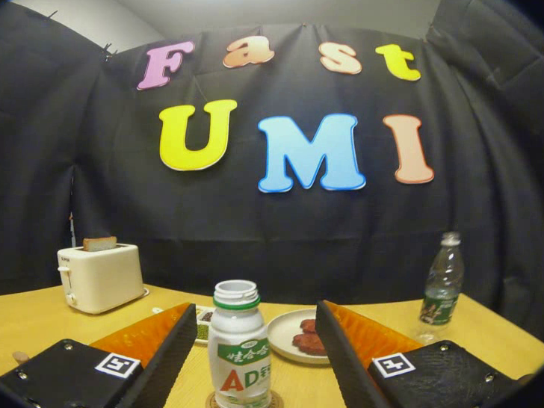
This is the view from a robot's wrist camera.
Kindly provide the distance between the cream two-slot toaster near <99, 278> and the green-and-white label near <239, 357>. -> From the cream two-slot toaster near <99, 278> to the green-and-white label near <239, 357> it is 41.9 cm.
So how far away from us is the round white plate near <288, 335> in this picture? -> In camera coordinates, the round white plate near <288, 335> has a depth of 35.9 cm.
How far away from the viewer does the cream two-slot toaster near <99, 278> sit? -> From the viewpoint of this photo, the cream two-slot toaster near <99, 278> is 39.0 cm away.
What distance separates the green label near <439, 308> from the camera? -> The camera sees the green label near <439, 308> at a depth of 28.4 cm.
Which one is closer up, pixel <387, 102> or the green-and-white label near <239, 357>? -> Between pixel <387, 102> and the green-and-white label near <239, 357>, the one more in the foreground is the green-and-white label near <239, 357>.
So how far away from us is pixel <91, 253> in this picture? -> In this image, the depth of pixel <91, 253> is roughly 39.1 cm.
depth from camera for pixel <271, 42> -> Pixel <271, 42> appears at a camera distance of 77.5 cm.
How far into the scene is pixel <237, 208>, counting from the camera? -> Measured from the camera, pixel <237, 208> is 72.7 cm away.
